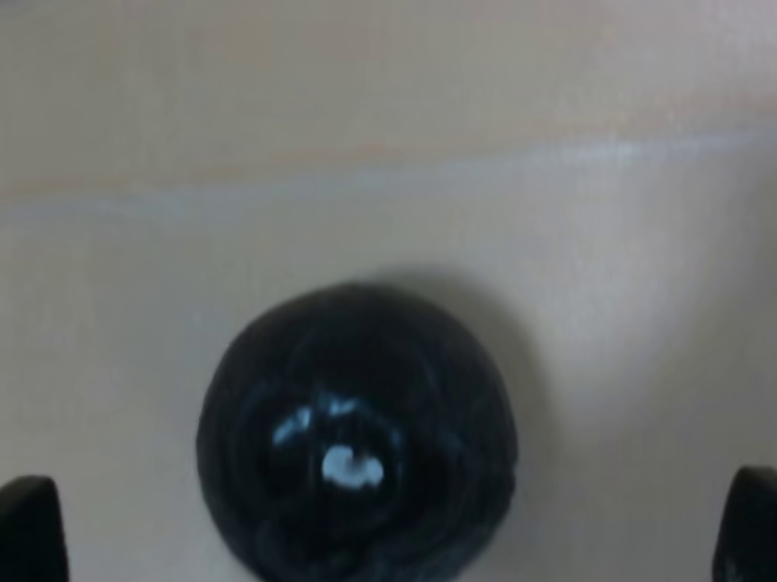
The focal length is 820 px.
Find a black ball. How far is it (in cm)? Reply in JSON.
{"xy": [356, 447], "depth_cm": 13.6}
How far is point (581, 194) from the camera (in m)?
0.189
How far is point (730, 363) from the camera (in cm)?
19.1
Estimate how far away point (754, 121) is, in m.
0.185
